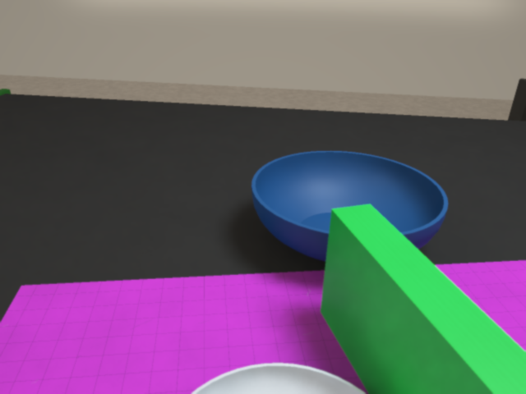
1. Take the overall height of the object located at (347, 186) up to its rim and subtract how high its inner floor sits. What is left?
~0.051m.
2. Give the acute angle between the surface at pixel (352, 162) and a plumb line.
~9°.
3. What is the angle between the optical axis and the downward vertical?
~63°.
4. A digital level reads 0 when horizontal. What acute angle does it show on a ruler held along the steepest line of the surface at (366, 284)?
~90°.
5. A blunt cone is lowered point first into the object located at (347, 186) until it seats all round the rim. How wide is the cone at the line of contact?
~0.165m.
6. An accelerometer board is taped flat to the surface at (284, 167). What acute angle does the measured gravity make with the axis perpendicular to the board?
~82°.
